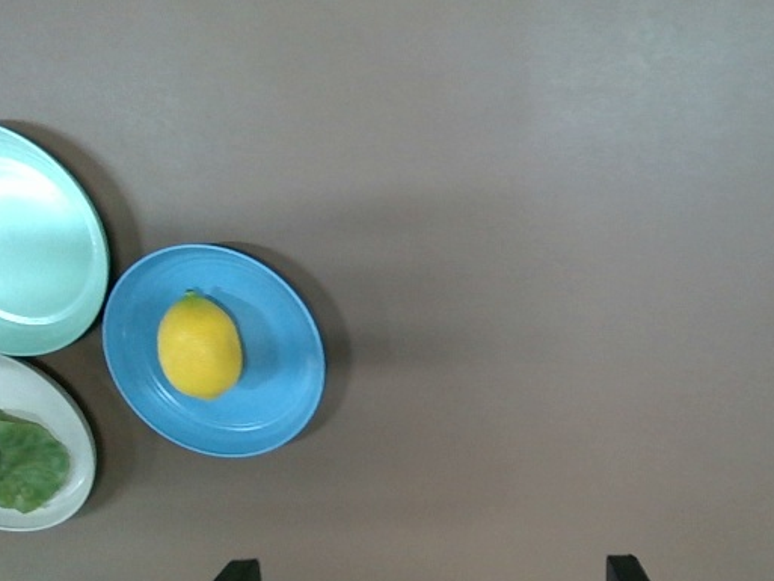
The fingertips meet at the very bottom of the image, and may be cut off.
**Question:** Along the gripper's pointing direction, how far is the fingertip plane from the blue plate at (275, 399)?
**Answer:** 37.3 centimeters.

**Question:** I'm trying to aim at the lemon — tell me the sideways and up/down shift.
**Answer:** Left 21.0 centimeters, up 3.3 centimeters.

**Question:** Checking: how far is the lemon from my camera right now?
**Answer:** 46.9 centimeters.

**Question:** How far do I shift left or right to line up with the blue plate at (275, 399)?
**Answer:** Left 16.8 centimeters.

